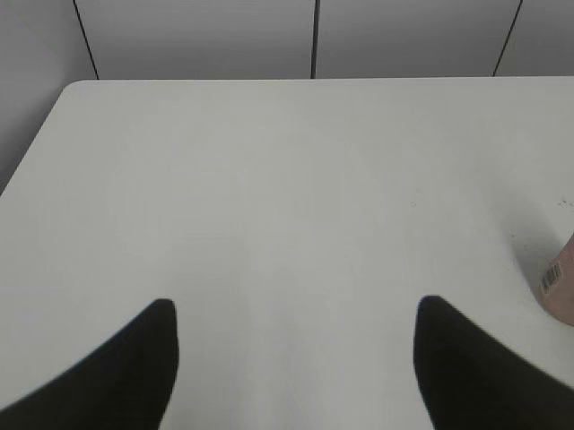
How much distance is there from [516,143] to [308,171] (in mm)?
289

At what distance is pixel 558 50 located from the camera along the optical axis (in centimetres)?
82.6

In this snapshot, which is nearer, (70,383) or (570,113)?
(70,383)

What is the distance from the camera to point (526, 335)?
0.41 m

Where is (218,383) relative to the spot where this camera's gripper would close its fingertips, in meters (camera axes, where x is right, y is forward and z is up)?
(-0.059, 0.247, -0.117)

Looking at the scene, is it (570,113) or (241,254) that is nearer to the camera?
(241,254)

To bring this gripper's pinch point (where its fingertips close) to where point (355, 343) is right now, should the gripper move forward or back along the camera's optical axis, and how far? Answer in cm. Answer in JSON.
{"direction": "forward", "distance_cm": 28.0}

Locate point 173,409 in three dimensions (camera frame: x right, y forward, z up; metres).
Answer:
(-0.089, 0.349, -0.165)

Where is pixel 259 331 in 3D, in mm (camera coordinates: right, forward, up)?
(-25, 407, -121)

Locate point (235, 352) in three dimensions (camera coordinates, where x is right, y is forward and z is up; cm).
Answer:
(-4.5, 39.1, -13.5)

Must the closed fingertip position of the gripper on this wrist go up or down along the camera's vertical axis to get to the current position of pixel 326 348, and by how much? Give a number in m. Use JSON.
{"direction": "down", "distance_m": 0.097}

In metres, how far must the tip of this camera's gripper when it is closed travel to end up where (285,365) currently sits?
0.29

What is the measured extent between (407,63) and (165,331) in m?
0.80

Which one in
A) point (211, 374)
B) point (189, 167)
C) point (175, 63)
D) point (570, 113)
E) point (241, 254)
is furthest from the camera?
point (175, 63)

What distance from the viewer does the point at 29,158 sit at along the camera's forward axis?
55.3 centimetres

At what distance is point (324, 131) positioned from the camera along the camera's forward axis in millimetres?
617

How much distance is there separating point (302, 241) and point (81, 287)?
22.7cm

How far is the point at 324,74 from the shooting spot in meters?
0.81

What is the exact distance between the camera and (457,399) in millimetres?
96

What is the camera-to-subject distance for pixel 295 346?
1.306 ft

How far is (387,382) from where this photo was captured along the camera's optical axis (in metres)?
0.37

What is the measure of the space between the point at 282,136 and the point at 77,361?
1.194ft

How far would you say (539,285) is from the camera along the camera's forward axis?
0.43 meters

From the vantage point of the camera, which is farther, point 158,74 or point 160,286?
point 158,74

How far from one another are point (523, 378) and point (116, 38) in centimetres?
79.9

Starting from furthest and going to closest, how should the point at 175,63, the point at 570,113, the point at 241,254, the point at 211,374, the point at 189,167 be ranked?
the point at 175,63, the point at 570,113, the point at 189,167, the point at 241,254, the point at 211,374

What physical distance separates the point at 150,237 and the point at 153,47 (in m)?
0.42
